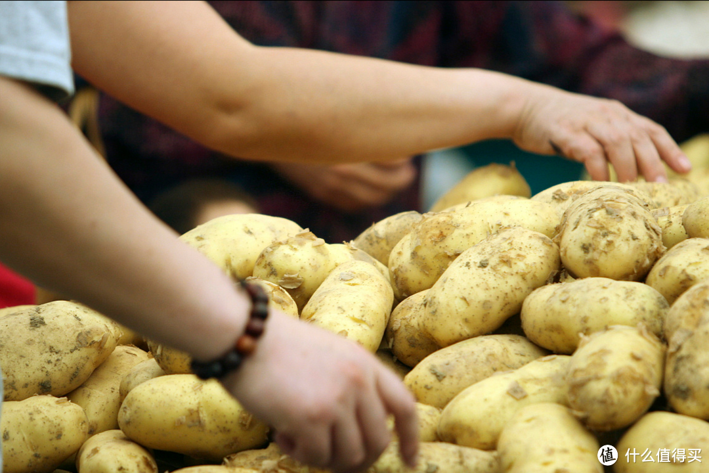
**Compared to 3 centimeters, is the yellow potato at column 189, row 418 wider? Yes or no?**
Yes.

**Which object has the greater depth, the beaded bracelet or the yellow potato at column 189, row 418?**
yellow potato

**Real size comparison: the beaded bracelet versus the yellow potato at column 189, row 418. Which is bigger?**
yellow potato

